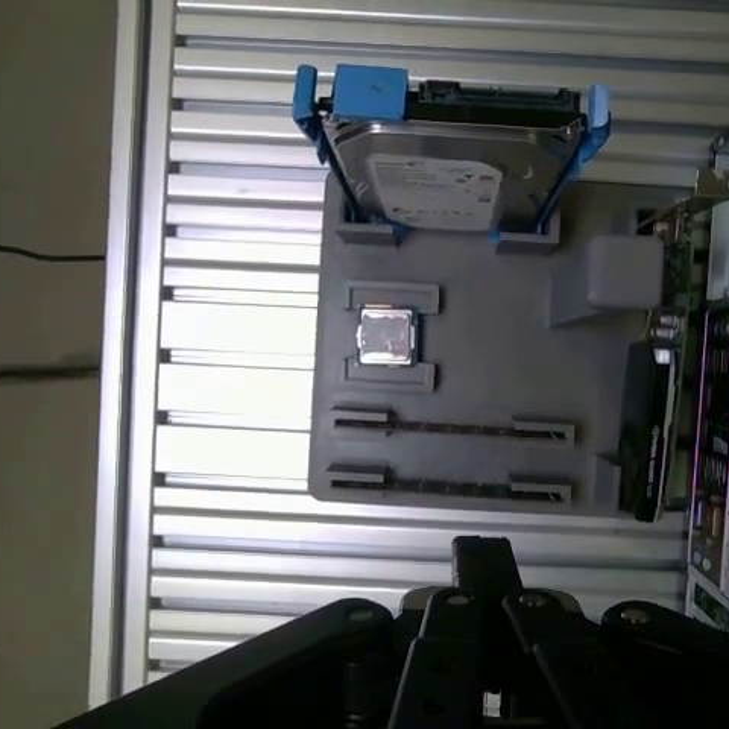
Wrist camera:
Tell me which of the hard drive @ (436, 155) and the square processor @ (386, 330) sits nearer to the lens.
=> hard drive
For a 80 millimetres opening, is the square processor @ (386, 330) narrow enough?
=> yes
